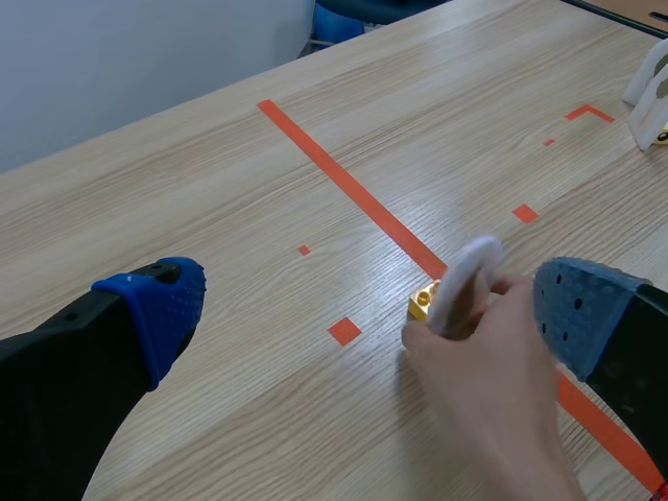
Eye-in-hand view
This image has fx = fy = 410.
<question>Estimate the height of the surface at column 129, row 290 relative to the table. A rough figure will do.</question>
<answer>Its height is 23 centimeters.</answer>
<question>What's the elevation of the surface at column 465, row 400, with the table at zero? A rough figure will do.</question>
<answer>Its height is 8 centimeters.</answer>
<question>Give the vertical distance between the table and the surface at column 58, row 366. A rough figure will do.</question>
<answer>Its height is 24 centimeters.</answer>
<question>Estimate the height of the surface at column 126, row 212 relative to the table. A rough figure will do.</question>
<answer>Its height is 0 centimeters.</answer>
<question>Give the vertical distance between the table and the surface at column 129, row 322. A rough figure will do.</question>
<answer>Its height is 23 centimeters.</answer>
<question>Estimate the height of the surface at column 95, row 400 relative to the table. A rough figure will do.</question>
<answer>It's 23 centimeters up.</answer>
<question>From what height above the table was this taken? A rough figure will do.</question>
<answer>It's 30 centimeters up.</answer>
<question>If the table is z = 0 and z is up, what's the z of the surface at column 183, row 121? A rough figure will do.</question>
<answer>Its height is 0 centimeters.</answer>
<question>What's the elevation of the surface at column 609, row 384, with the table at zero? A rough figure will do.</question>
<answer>Its height is 21 centimeters.</answer>
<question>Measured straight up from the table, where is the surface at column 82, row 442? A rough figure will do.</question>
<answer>It's 23 centimeters up.</answer>
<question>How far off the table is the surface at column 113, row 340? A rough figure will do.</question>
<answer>Its height is 23 centimeters.</answer>
